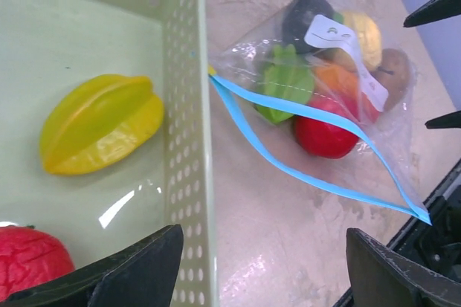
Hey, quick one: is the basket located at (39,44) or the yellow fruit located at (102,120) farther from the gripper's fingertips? basket
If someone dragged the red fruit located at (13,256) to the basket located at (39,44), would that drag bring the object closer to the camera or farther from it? farther
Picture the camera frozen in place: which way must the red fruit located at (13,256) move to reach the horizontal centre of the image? right
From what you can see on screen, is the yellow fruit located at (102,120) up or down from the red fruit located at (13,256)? up
